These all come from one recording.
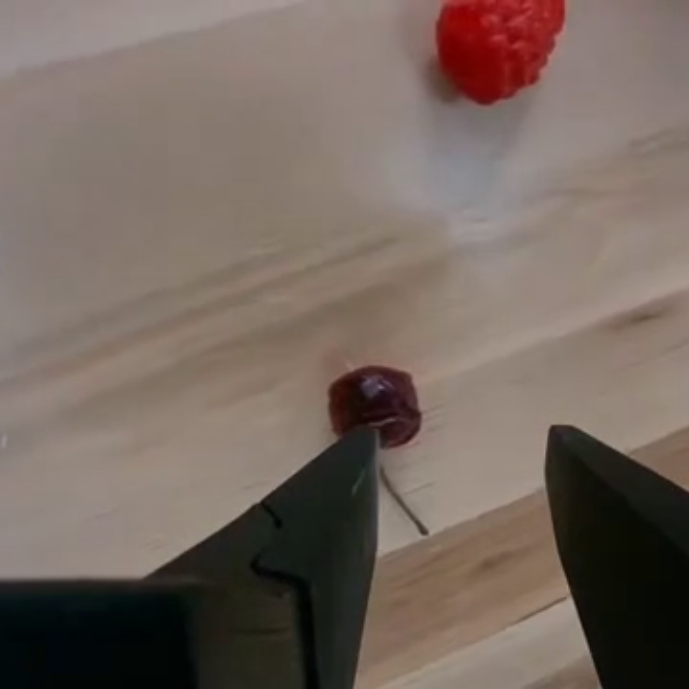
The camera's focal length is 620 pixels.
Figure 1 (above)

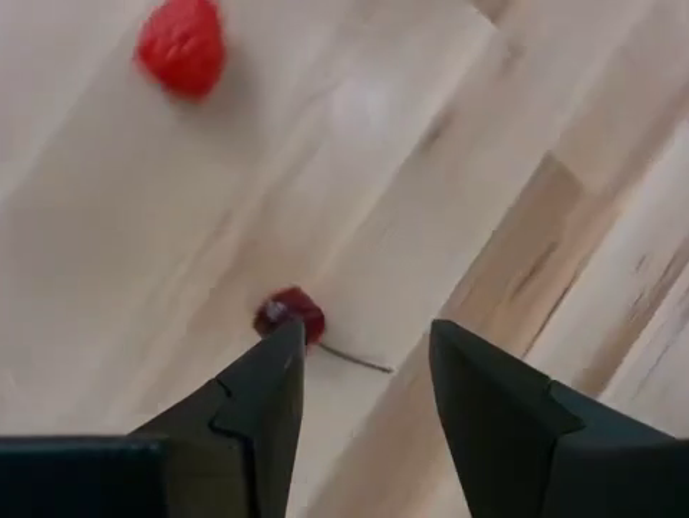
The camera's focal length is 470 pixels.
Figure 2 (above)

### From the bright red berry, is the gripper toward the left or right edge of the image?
Right

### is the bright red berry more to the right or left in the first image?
Right

